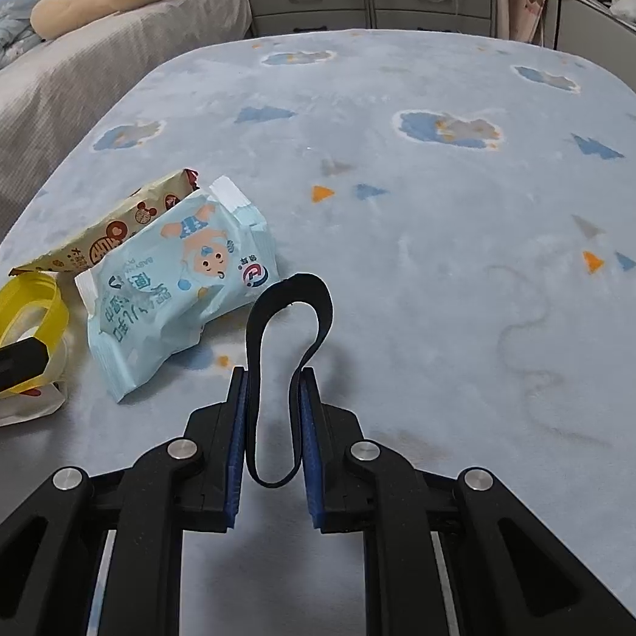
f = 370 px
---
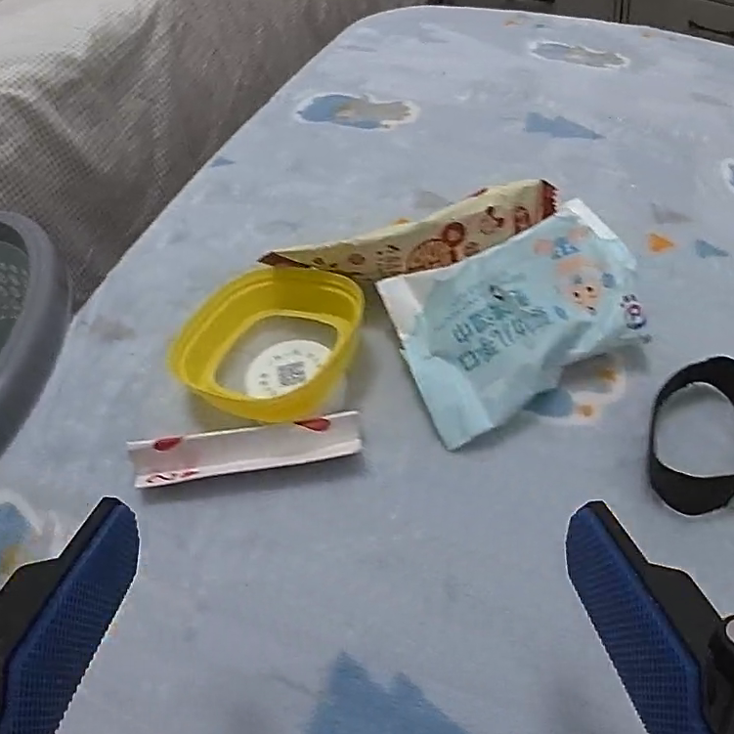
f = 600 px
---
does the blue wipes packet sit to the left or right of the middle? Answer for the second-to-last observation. Left.
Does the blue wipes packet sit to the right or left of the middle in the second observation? Right.
